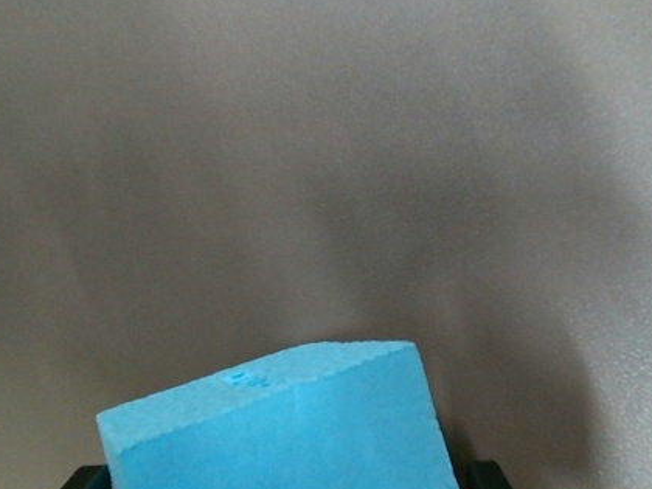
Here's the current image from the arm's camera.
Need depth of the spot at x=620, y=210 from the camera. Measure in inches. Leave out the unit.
6
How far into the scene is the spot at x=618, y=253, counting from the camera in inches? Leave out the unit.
6
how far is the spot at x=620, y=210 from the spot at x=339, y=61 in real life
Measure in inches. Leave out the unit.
3
